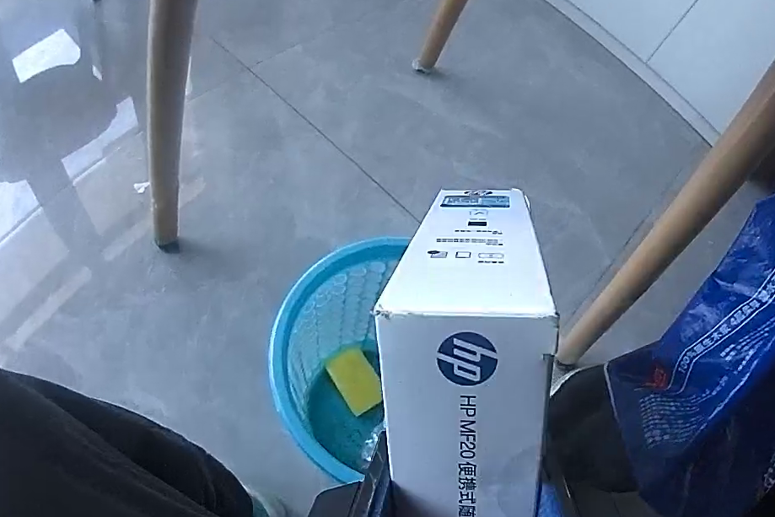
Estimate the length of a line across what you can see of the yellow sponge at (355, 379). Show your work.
Real span ≈ 9.3 cm
Endpoints: (338, 351), (373, 408)
Span in pixels = √((373 - 338)² + (408 - 351)²) = 67 px
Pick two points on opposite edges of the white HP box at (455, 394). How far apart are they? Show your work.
Real span ≈ 2.9 cm
Endpoints: (384, 394), (546, 394)
Span in pixels = 546 - 384 = 162 px
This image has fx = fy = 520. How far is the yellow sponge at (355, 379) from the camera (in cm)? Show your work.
Depth = focal length · real span / span in pixels = 520 · 9.3 / 67 = 72.2 cm
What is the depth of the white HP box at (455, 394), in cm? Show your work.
Depth = focal length · real span / span in pixels = 520 · 2.9 / 162 = 9.3 cm
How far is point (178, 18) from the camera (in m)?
0.345
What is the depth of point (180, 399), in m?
0.636
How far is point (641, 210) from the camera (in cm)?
105.9
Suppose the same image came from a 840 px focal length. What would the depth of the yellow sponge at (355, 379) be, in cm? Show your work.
Depth = focal length · real span / span in pixels = 840 · 9.3 / 67 = 116.6 cm
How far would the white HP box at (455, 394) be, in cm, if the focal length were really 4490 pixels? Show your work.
Depth = focal length · real span / span in pixels = 4490 · 2.9 / 162 = 80.4 cm
